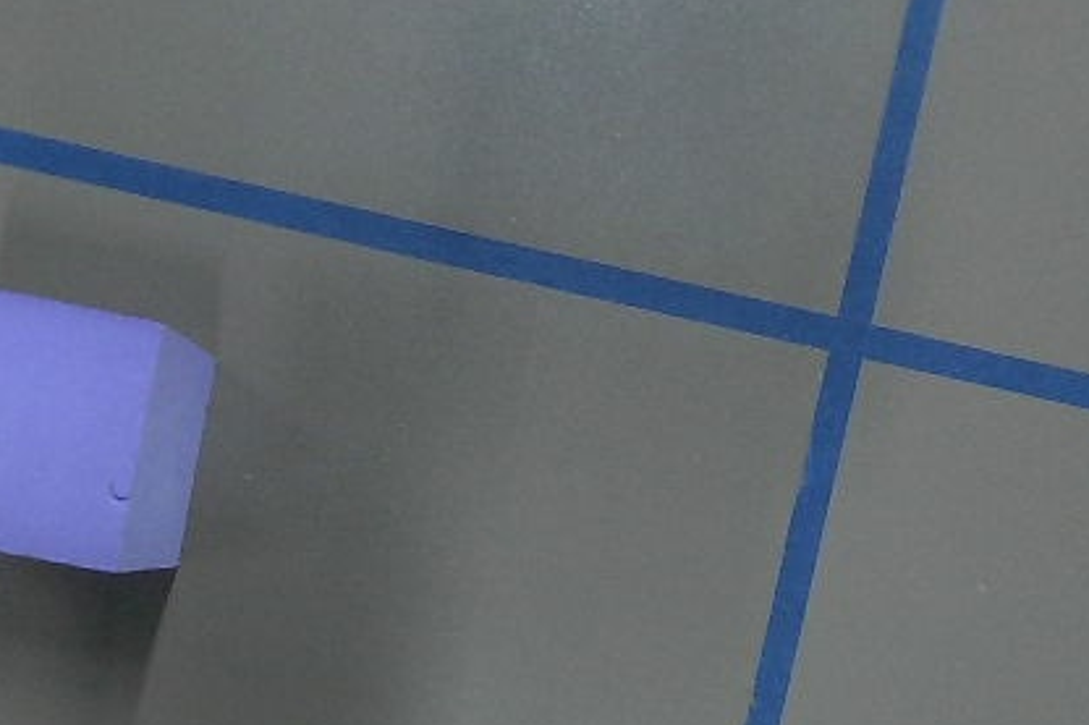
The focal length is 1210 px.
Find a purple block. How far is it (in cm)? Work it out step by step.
Location: (40, 420)
Opposite edges: (15, 554), (63, 305)
Size in pixels = √((63 - 15)² + (554 - 305)²) = 254 px
Actual size ≈ 5.9 cm
Depth = focal length × actual size / size in pixels = 1210 × 5.9 / 254 = 28.1 cm
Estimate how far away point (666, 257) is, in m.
0.348
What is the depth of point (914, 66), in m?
0.350
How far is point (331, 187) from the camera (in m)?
0.345
